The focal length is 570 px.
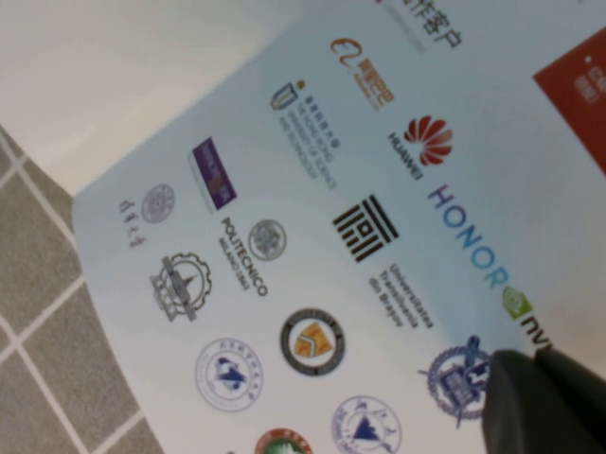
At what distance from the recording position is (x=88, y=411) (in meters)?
0.188

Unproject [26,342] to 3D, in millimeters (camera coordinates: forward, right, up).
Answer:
(197, -93, -35)

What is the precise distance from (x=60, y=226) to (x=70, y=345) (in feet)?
0.133

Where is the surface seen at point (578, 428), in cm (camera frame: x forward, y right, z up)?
(8.6, 4.1, -2.8)

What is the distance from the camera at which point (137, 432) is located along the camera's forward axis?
0.183 metres

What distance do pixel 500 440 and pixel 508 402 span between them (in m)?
0.011

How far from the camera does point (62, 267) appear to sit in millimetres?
195

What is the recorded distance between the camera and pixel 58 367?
0.193 m

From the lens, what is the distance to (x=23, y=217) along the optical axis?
0.201 m

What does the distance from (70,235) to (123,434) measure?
0.068 m

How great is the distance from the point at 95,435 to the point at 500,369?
13.5 centimetres

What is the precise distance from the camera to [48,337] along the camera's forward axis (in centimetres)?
19.5

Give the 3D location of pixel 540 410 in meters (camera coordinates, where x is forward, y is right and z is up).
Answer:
(0.091, 0.037, -0.027)

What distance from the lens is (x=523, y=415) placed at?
9.2 centimetres

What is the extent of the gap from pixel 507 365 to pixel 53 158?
6.11 inches

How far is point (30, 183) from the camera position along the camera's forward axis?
20.2 centimetres

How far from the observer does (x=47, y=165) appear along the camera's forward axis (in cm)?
19.2

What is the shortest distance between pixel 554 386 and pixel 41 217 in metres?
0.170
